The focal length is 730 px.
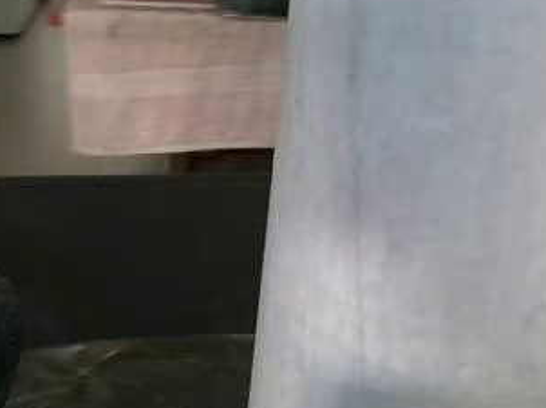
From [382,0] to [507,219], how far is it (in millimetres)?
20

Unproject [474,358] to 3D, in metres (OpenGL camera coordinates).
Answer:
(0.017, -0.013, -0.064)

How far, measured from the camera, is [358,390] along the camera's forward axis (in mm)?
67

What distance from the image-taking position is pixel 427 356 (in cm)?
6.4

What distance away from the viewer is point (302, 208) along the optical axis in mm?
67

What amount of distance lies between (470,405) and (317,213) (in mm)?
21

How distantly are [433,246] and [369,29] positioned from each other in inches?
0.71

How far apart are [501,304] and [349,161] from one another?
1.7 centimetres

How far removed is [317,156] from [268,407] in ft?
0.10

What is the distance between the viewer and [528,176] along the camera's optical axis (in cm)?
5.9

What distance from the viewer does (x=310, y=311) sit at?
69mm

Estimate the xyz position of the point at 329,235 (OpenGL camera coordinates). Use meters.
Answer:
(0.005, -0.003, -0.065)

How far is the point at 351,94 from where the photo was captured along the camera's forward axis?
0.195 ft

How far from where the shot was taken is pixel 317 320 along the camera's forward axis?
69 mm

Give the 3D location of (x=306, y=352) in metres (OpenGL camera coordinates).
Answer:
(0.003, -0.014, -0.071)

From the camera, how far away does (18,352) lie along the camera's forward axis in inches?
3.55

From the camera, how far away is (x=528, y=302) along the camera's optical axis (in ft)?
0.21
